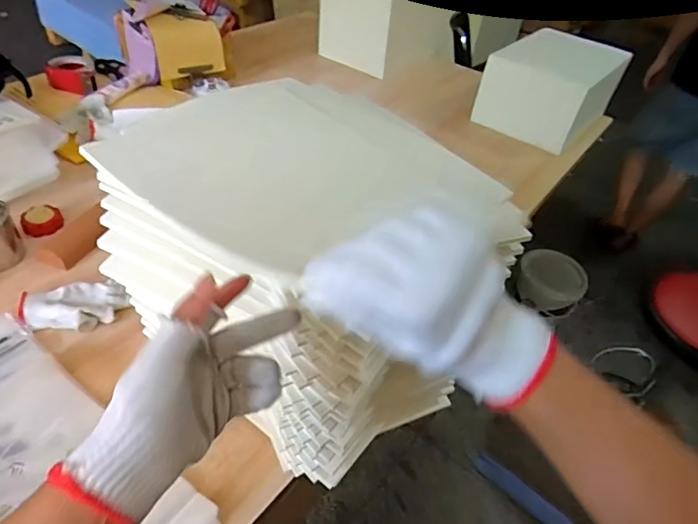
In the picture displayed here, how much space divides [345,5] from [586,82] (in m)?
0.70

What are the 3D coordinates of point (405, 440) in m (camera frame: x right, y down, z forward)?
(0.166, 0.525, 1.454)

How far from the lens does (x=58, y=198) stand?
2.961ft

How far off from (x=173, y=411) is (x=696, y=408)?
1434mm

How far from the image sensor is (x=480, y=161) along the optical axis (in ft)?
3.87

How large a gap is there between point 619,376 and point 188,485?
155.9 centimetres

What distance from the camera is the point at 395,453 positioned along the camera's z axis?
4.699 feet

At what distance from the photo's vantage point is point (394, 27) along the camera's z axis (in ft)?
5.09

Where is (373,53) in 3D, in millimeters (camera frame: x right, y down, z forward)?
(71, -601, 1423)

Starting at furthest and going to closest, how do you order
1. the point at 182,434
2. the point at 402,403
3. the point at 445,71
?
the point at 445,71
the point at 402,403
the point at 182,434

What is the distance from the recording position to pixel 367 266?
0.27m

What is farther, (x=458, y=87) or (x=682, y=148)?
(x=682, y=148)

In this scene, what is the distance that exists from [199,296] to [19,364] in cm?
50.3

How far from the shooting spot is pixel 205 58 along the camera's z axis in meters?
1.23

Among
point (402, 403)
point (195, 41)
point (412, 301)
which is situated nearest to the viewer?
point (412, 301)

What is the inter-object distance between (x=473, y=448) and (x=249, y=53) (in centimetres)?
139.5

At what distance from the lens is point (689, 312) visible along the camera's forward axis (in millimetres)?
1102

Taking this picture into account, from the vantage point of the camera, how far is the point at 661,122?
169.6 cm

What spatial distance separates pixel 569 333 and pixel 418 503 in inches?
40.09

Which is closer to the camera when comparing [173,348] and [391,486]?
[173,348]

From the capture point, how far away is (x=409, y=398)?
2.126ft

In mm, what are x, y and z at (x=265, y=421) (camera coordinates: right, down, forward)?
(-107, 205, 637)
